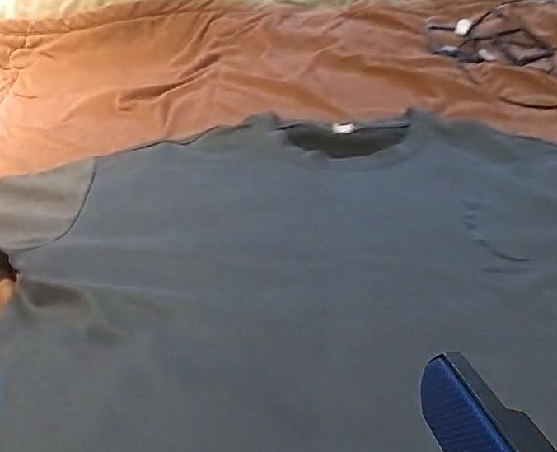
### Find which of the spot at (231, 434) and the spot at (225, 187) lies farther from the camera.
The spot at (225, 187) is more distant.

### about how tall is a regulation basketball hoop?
the rim is 10 feet, or about 3.05 metres, above the floor.

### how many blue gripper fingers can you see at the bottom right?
there is one blue gripper finger there.

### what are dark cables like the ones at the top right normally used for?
they're normally used to carry power or signals between devices.

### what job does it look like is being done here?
it looks like a shirt is being spread out flat or folded.

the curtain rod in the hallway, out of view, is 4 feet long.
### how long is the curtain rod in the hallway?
4 feet long

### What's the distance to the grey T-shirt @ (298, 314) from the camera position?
That's 258 mm.

